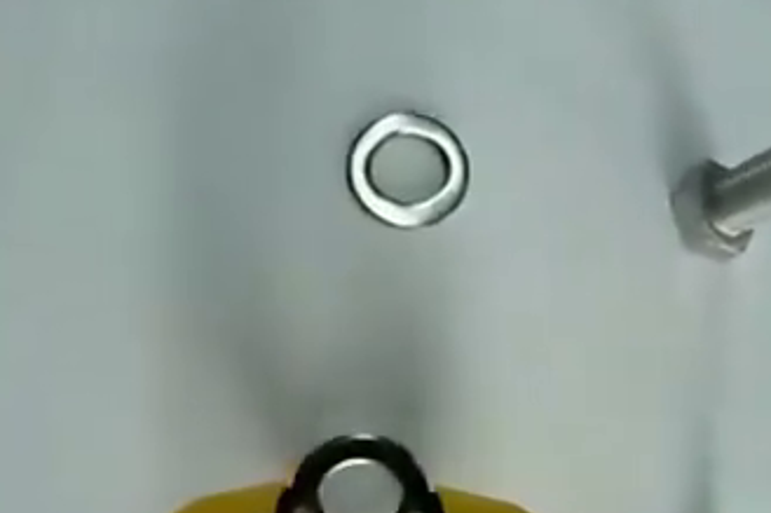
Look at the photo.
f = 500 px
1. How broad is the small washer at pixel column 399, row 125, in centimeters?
roughly 3.3 cm
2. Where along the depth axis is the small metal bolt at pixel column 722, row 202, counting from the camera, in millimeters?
I'd estimate 113 mm.
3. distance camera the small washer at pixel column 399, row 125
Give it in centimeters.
13.8 cm or so.
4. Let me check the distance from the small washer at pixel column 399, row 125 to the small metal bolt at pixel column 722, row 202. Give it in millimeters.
Around 100 mm.
